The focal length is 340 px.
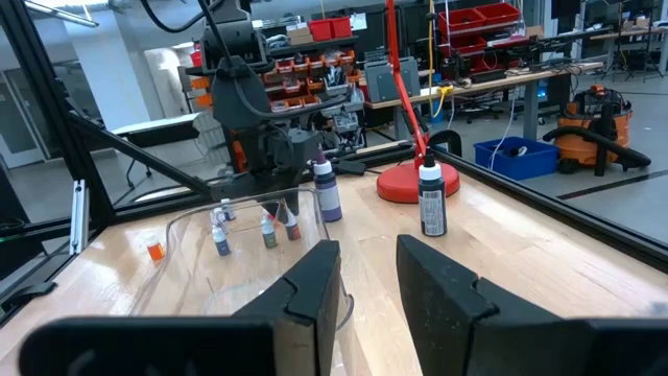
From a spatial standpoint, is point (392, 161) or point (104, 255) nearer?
point (104, 255)

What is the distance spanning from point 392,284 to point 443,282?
32.5cm

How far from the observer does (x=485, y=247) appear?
1.374 feet

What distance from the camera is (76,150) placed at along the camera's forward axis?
2.172 feet

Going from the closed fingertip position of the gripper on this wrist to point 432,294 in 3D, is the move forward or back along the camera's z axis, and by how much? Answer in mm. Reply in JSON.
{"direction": "back", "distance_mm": 34}

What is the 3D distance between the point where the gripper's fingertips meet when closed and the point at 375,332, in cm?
23.6

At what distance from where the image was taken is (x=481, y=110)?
3.705 meters

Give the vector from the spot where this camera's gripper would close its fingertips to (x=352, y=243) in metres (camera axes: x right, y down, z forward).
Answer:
(0.012, 0.060, 0.370)

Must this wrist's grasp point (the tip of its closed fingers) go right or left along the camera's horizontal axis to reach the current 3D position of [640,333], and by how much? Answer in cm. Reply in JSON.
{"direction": "right", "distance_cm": 2.1}

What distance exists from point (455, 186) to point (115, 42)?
5110 millimetres

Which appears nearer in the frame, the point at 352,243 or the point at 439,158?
the point at 352,243

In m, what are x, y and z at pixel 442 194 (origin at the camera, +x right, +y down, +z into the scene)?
(0.141, 0.009, 0.449)

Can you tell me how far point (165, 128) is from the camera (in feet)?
11.282

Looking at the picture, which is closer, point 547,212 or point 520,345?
point 520,345

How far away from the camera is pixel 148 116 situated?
179.94 inches

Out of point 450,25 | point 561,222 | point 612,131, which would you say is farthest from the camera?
point 450,25

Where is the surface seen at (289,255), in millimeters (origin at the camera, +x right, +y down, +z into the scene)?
(-65, 93, 467)

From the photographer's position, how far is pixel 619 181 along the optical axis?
2.308m

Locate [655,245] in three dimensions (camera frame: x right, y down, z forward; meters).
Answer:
(0.337, 0.061, 0.350)

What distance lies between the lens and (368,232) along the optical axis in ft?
1.659

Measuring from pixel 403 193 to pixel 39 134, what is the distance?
5.167m

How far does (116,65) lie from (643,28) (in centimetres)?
646.1

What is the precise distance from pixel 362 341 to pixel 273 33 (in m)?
2.519

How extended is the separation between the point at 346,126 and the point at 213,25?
2.030m

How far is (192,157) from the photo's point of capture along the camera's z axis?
3534 millimetres

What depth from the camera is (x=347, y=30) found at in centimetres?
225.1

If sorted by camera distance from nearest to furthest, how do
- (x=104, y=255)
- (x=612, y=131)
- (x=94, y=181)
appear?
(x=104, y=255)
(x=94, y=181)
(x=612, y=131)
